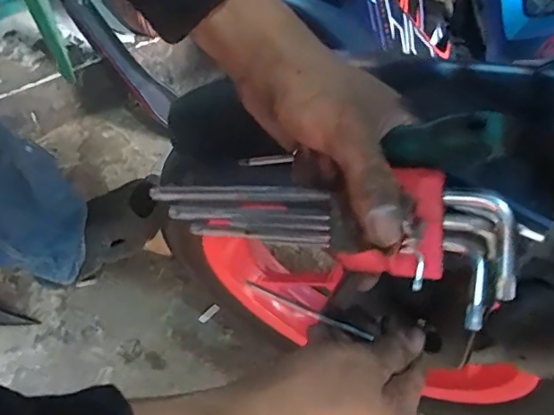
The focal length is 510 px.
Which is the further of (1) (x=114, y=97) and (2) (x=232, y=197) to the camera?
(1) (x=114, y=97)

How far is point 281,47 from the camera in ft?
0.80

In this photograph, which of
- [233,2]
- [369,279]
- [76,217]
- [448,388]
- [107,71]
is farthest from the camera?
[107,71]

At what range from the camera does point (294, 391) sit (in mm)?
260

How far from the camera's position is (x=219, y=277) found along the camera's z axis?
2.082 ft

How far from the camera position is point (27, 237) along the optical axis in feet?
2.37

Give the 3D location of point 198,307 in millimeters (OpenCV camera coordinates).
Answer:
(-129, 164, 837)

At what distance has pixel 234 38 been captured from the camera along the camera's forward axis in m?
0.25

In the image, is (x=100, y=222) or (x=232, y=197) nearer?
(x=232, y=197)

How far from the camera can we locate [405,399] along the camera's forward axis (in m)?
0.29

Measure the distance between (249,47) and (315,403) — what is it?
183 mm

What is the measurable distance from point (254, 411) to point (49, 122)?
879 mm

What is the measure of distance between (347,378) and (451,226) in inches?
3.90

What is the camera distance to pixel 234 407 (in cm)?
24.8

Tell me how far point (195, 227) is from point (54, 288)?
0.63 m

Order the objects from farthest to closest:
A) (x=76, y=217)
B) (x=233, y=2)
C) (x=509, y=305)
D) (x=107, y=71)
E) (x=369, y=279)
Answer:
(x=107, y=71), (x=76, y=217), (x=509, y=305), (x=369, y=279), (x=233, y=2)

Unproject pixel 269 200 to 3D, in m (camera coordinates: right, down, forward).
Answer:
(-0.004, -0.004, 0.288)

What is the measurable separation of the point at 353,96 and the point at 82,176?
78.5cm

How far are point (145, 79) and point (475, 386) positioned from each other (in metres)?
0.70

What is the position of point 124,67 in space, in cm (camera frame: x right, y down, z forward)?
(-26.0, -24.0, 87.6)

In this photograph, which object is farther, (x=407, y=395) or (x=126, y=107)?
(x=126, y=107)

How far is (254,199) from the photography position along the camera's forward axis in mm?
292

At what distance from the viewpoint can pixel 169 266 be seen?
86.5 cm
